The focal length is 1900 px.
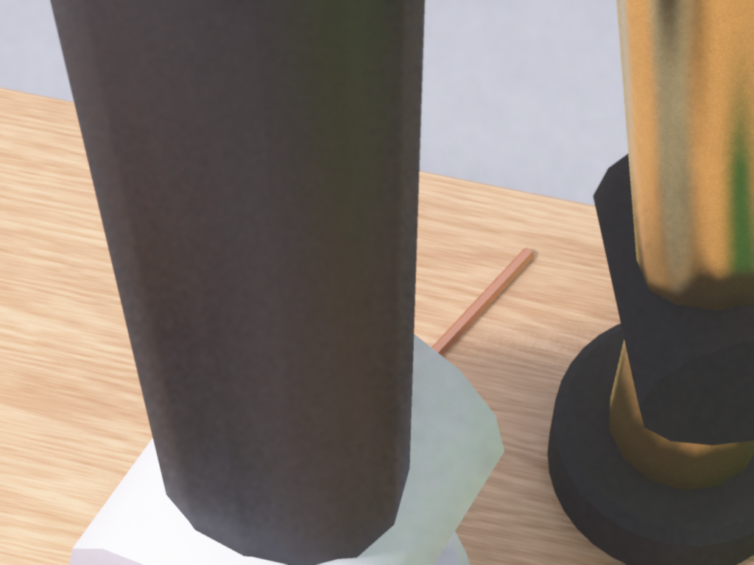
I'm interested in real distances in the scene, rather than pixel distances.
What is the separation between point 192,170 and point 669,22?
0.443 feet

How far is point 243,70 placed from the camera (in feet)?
1.035

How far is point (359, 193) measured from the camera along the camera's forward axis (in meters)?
0.362

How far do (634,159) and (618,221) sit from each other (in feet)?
0.229

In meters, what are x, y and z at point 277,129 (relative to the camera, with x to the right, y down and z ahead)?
(-0.017, -0.027, 0.331)

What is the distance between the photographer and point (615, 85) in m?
1.924

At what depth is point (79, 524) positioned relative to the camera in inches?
26.44

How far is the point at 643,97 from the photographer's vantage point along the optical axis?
0.463m

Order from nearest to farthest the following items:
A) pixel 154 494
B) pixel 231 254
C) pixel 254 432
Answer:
pixel 231 254, pixel 254 432, pixel 154 494

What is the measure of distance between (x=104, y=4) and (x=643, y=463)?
36.9cm

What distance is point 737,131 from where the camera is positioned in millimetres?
456

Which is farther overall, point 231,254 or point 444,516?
point 444,516

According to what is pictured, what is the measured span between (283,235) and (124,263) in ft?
0.164

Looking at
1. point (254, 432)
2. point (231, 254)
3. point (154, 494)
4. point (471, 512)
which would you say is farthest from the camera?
point (471, 512)

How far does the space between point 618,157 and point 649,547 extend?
1.266 m

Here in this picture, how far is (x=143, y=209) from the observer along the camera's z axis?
363mm

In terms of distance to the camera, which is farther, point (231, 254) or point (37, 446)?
point (37, 446)

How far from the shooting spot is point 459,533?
26.36 inches

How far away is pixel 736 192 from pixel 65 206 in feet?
1.101

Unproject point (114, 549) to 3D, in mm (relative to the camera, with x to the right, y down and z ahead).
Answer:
(-70, 71, 506)

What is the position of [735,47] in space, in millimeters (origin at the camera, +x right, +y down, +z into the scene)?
(81, -53, 427)

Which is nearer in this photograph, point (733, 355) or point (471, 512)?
point (733, 355)

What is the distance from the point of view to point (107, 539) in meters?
0.510
